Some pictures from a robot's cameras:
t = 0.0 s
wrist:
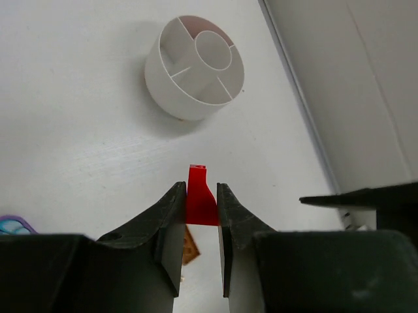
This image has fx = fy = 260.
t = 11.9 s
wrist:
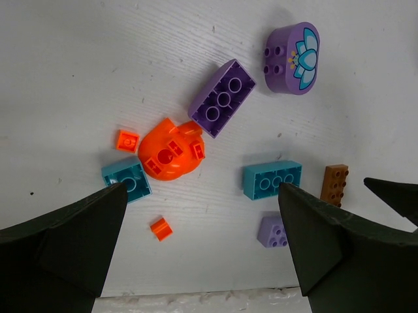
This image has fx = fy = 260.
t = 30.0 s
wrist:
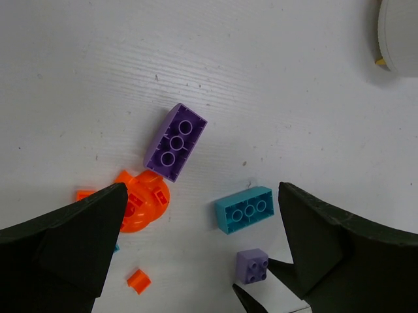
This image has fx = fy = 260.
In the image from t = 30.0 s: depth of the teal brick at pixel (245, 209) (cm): 27.2
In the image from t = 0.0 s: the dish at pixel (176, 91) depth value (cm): 35.7
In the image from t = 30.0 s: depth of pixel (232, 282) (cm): 30.5
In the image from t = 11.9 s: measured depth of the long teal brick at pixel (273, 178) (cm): 27.4
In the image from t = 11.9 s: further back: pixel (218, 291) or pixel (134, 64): pixel (218, 291)
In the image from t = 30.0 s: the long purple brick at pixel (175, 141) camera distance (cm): 23.2
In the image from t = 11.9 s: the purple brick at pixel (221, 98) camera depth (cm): 22.9
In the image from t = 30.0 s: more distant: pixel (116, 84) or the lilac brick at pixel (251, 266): lilac brick at pixel (251, 266)
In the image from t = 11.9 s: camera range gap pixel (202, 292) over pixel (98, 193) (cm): 18.4
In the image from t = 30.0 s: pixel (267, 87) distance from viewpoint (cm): 28.9
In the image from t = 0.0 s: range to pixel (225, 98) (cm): 40.0
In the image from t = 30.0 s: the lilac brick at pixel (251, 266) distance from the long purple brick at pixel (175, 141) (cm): 16.5
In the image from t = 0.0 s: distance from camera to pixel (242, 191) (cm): 48.4
